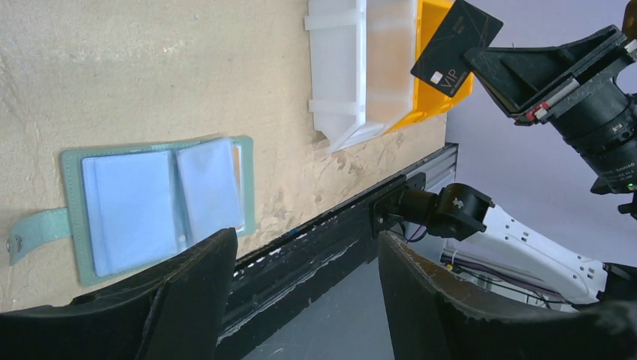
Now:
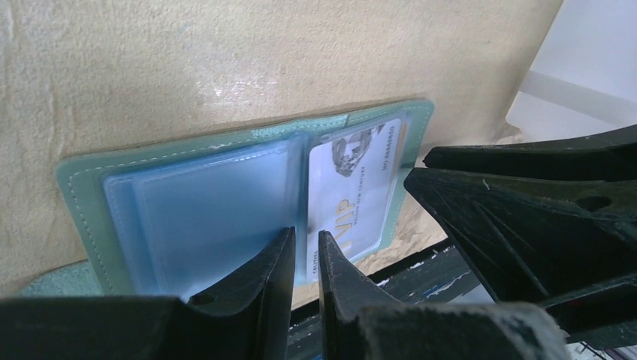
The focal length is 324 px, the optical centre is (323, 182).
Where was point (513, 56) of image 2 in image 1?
[294, 95]
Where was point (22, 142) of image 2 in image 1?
[44, 177]
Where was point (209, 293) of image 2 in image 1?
on the gripper
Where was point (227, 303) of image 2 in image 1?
on the gripper
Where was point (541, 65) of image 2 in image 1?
[315, 95]
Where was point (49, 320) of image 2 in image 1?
on the gripper
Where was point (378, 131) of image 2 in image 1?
[217, 149]
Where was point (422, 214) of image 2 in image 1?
[283, 197]
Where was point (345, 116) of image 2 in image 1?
[193, 144]
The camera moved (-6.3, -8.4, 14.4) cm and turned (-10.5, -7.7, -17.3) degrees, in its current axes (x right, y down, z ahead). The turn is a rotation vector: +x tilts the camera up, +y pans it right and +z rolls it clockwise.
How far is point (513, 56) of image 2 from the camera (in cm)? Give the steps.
In image 1: (294, 95)
Lens distortion: small
Without the rotation = (294, 95) rotated by (10.5, 7.7, 17.3) degrees = (375, 29)
Parallax in x = 375 - 513 = -138 px
Pixels from centre = 375 - 323 = 52 px
Depth = (focal length * move right - pixels from centre * move ahead) / parallax = (324 * (-6.3) - 52 * 14.4) / (-138) = (-2041.2 - 748.8) / (-138) = -2790 / (-138) = 20.2 cm
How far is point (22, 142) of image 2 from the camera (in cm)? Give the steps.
In image 1: (44, 177)
Lens distortion: small
Without the rotation = (44, 177) rotated by (10.5, 7.7, 17.3) degrees = (124, 48)
Parallax in x = 124 - 22 = 102 px
Pixels from centre = 124 - 323 = -199 px
Depth = (focal length * move right - pixels from centre * move ahead) / parallax = (324 * (-6.3) - (-199) * 14.4) / 102 = (-2041.2 - (-2865.6)) / 102 = 824.4 / 102 = 8.1 cm
